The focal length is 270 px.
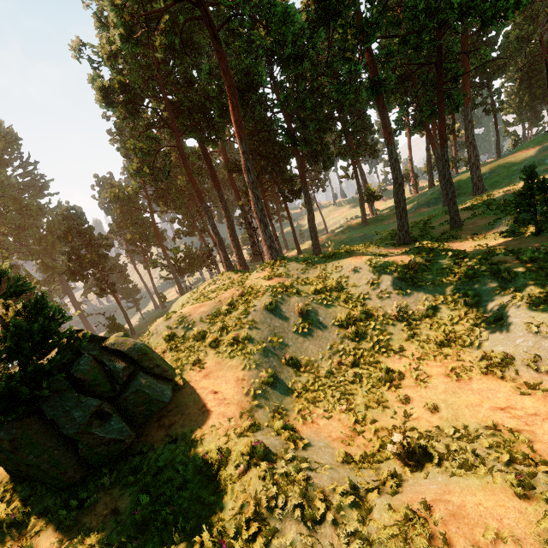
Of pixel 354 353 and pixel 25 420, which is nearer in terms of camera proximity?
pixel 25 420

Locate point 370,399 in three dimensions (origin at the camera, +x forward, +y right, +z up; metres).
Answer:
(9.10, 3.20, -4.17)

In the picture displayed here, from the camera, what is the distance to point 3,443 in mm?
6805

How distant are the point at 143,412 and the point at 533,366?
453 inches

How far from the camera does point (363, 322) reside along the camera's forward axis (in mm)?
12250

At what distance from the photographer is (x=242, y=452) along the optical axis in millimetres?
7020

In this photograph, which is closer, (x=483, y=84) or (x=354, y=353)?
(x=354, y=353)

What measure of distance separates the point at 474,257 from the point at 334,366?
842 cm

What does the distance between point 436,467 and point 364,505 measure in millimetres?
1930

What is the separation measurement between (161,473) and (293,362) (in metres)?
5.79

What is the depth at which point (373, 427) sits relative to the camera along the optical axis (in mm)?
7938

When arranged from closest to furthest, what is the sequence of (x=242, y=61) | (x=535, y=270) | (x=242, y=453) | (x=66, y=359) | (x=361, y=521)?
(x=361, y=521) < (x=242, y=453) < (x=66, y=359) < (x=535, y=270) < (x=242, y=61)

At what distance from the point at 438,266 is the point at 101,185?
78.6m

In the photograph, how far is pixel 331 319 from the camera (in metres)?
12.8

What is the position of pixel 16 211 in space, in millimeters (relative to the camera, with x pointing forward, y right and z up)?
(59188, -55581, 13410)

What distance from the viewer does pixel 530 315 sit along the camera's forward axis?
8.52 m

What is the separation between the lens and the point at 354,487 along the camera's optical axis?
19.0ft

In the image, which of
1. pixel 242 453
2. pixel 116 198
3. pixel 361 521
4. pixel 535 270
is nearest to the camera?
pixel 361 521

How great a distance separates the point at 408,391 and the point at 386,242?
16.1 meters

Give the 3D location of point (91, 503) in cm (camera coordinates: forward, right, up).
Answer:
(702, -468, -589)

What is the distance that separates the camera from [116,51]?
2384 centimetres

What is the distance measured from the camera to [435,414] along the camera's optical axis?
774 cm

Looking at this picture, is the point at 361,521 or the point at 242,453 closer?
the point at 361,521
